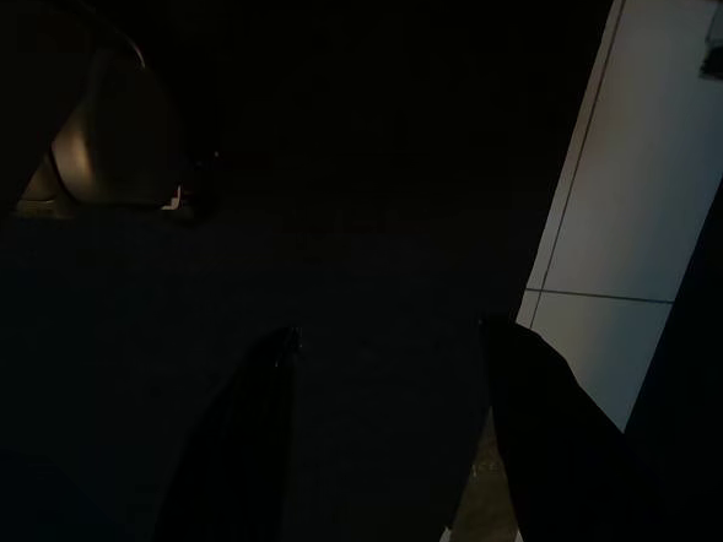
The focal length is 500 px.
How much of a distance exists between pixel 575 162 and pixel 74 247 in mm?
658

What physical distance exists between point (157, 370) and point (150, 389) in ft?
0.10

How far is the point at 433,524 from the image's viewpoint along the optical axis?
2.753 feet

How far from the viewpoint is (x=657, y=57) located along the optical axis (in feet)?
2.15

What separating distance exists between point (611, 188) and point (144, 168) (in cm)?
64.8

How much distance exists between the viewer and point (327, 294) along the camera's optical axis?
0.67 meters

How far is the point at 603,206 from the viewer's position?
2.344ft

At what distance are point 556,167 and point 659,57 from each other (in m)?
0.19

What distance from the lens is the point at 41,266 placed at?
0.60 meters

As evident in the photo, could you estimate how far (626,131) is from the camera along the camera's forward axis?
0.68 metres

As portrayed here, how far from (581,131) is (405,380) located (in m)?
0.42

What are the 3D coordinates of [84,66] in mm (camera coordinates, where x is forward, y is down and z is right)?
(212, -89, -121)

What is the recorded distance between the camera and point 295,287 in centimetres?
65.7

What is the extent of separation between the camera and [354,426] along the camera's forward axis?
2.445 feet

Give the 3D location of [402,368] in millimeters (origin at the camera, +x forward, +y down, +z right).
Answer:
(726, 141, 58)

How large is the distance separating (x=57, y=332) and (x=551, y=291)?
68.4 centimetres

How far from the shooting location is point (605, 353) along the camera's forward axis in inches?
31.80

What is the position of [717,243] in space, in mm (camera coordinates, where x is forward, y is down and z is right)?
(752, -41, 533)
